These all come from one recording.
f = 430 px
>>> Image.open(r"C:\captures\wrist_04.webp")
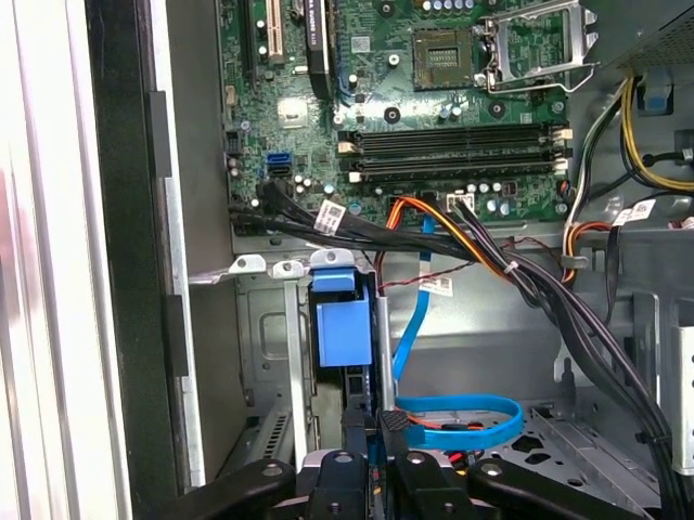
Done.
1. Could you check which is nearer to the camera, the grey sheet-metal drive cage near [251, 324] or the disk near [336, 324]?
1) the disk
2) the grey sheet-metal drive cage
1) the disk
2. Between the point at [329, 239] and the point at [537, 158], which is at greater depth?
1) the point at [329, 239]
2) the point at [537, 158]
2) the point at [537, 158]
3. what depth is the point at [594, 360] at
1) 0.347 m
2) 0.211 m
2) 0.211 m
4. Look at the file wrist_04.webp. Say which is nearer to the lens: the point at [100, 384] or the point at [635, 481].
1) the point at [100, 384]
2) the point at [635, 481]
2) the point at [635, 481]
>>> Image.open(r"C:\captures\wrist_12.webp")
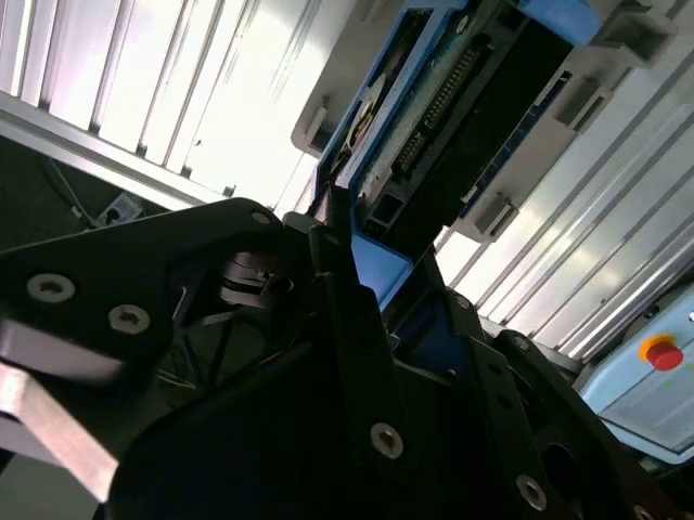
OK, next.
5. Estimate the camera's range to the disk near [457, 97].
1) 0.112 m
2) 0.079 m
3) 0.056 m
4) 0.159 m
1) 0.112 m
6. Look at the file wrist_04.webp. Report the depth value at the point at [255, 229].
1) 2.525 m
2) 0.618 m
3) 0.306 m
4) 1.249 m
3) 0.306 m
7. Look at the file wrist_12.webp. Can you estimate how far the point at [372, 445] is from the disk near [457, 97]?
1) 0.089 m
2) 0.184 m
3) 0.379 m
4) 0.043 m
1) 0.089 m
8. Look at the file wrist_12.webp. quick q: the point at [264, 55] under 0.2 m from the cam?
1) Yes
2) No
2) No
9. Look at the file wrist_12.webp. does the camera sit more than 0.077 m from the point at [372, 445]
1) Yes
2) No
2) No
